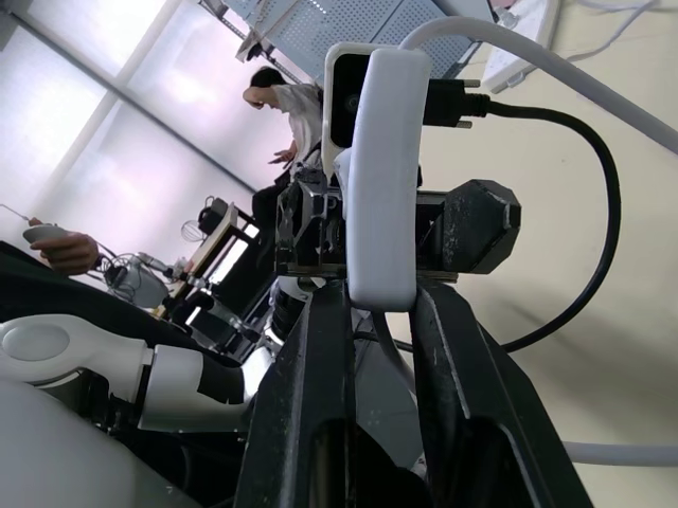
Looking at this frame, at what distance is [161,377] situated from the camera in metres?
0.335

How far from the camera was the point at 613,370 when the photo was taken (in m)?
0.245

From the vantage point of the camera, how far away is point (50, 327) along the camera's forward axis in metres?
0.317

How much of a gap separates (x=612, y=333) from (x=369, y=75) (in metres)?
0.252

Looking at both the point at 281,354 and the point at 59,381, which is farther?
the point at 59,381

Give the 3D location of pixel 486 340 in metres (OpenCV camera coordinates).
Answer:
(0.026, 0.015, 0.072)

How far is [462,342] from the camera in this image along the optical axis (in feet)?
0.228

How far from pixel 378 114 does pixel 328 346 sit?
0.051 metres

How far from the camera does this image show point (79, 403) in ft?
1.003

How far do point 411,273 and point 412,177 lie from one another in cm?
2.0

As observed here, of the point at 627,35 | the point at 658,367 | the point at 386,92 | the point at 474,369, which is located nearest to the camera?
the point at 474,369

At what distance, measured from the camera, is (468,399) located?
61mm

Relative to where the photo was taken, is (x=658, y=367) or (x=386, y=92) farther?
(x=658, y=367)

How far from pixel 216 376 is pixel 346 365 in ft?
1.064

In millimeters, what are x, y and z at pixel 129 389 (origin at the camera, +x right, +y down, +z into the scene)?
(-158, 106, 322)

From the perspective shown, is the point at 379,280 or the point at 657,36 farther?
the point at 657,36

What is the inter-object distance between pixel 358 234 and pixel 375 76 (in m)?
0.035

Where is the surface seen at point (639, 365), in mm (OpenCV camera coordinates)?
(173, 64, 234)

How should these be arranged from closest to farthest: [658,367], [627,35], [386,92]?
[386,92], [658,367], [627,35]

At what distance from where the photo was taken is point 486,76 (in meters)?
0.622

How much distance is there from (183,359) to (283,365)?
0.318 meters

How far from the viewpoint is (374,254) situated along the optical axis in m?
0.086

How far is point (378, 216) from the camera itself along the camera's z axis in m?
0.086
